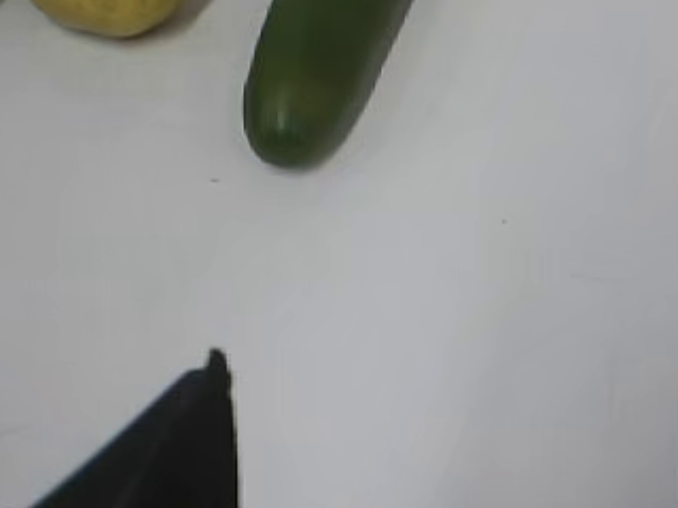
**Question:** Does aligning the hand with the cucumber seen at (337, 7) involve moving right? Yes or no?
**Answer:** no

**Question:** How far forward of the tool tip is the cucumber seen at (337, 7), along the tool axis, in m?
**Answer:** 0.315

